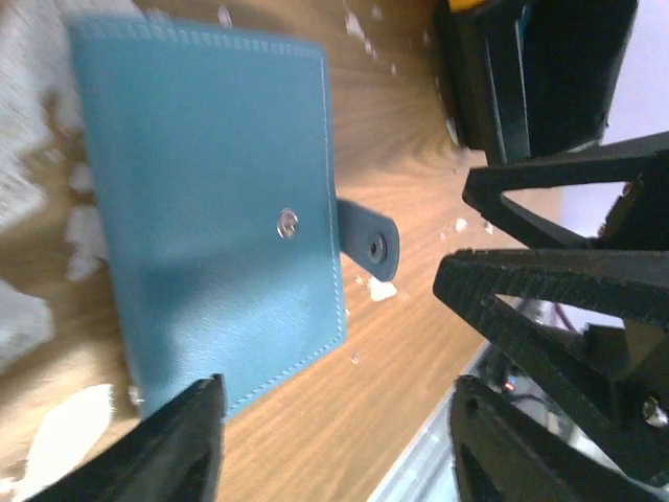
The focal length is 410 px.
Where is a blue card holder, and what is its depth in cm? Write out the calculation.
Location: (226, 222)
Edges: (211, 26), (279, 383)
Size in pixels = sqrt((279 - 211)^2 + (383 - 26)^2) = 363 px
Actual size ≈ 10.5 cm
Depth = focal length * actual size / size in pixels = 410 * 10.5 / 363 = 11.9 cm
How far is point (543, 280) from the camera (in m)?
0.104
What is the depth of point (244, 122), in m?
0.109
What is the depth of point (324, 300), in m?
0.146
